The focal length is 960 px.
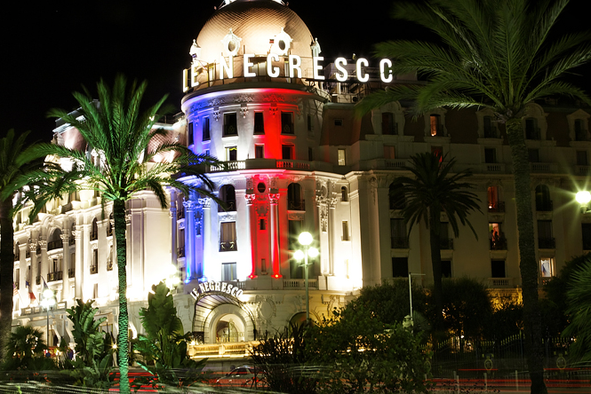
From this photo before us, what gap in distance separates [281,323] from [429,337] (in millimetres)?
40137

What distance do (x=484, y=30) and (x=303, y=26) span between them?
172 ft

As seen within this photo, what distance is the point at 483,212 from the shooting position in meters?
75.1

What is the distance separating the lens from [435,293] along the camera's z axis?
61.7 metres

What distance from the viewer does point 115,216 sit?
38.0 m

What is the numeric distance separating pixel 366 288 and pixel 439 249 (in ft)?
27.2

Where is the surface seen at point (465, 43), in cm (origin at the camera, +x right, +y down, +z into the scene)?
(472, -426, 2690)

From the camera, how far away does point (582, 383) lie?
33.0 m

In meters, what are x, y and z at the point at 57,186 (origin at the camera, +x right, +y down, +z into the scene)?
(-9.25, -0.40, 37.11)

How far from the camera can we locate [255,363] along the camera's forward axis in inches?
1100

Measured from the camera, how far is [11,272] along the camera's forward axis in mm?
47689

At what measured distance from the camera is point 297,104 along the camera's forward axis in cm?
7343

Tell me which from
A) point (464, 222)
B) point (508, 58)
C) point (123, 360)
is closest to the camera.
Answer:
point (508, 58)

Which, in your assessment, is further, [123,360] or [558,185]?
[558,185]

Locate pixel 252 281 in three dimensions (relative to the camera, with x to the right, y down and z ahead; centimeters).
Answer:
(-308, 613, 6936)

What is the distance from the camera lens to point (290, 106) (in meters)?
73.0

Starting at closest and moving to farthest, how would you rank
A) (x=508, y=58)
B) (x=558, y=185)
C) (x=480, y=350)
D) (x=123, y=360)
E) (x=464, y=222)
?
(x=508, y=58)
(x=123, y=360)
(x=480, y=350)
(x=464, y=222)
(x=558, y=185)

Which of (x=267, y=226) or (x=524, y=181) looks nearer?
(x=524, y=181)

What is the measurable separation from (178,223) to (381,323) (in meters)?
52.3

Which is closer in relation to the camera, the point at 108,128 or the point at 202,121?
the point at 108,128

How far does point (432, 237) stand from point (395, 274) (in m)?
10.6

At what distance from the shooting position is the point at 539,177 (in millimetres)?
76606

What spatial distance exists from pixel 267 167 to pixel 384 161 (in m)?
9.22
